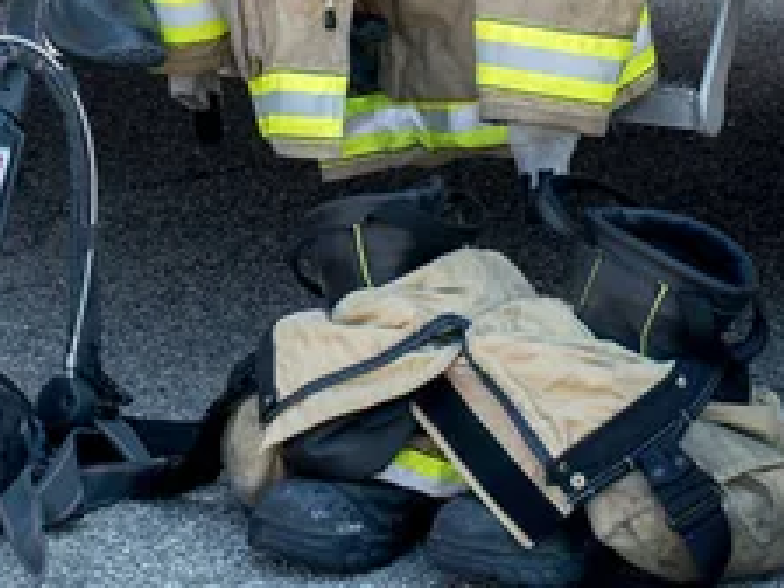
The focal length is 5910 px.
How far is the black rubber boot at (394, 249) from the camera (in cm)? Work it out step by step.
Endpoints: (296, 278), (473, 206)
True size ≈ 21.0 cm
Size in the image = sqrt((473 - 296)^2 + (278 - 206)^2) = 191 px
Depth = focal length * true size / size in the image = 5910 * 21.0 / 191 = 649.8 cm
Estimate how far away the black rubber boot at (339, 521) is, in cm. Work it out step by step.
Endpoints: (247, 519), (426, 533)
True size ≈ 18.8 cm
Size in the image = sqrt((426 - 247)^2 + (533 - 519)^2) = 180 px
Depth = focal length * true size / size in the image = 5910 * 18.8 / 180 = 617.3 cm
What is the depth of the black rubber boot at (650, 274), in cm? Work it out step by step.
Endpoints: (533, 207), (768, 321)
True size ≈ 27.2 cm
Size in the image = sqrt((768 - 533)^2 + (321 - 207)^2) = 261 px
Depth = focal length * true size / size in the image = 5910 * 27.2 / 261 = 615.9 cm
